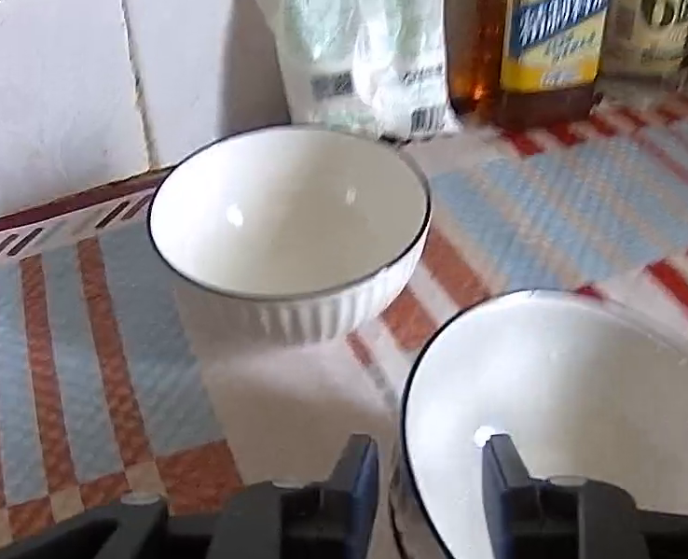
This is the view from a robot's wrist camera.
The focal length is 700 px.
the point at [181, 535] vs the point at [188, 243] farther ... the point at [188, 243]
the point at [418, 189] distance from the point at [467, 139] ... 149 millimeters
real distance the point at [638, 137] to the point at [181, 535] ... 430 millimeters
